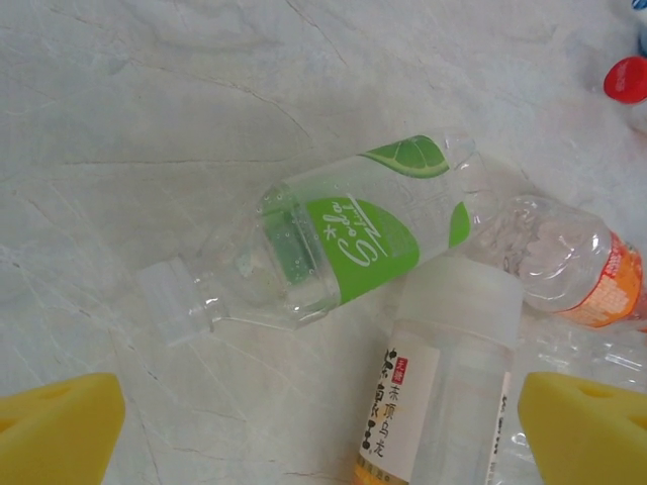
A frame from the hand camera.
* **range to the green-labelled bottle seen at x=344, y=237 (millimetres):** 152
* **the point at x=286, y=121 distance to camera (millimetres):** 213
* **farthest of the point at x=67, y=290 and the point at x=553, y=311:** point at x=553, y=311
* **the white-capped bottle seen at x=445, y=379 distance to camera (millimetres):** 172
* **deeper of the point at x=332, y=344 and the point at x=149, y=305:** point at x=332, y=344
